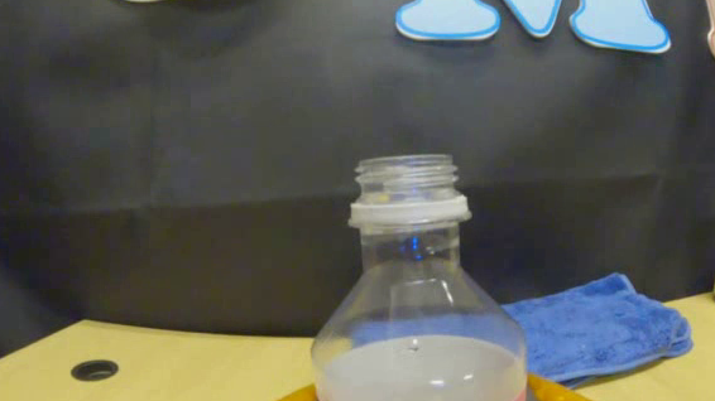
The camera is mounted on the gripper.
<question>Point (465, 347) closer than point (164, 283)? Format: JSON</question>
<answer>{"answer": true}</answer>
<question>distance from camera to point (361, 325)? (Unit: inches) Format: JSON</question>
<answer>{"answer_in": 3.9}</answer>
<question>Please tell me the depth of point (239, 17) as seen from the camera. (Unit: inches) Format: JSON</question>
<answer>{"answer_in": 16.5}</answer>
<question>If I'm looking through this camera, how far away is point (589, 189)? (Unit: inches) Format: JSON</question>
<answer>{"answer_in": 15.6}</answer>
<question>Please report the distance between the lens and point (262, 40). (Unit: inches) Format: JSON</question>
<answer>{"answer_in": 16.4}</answer>
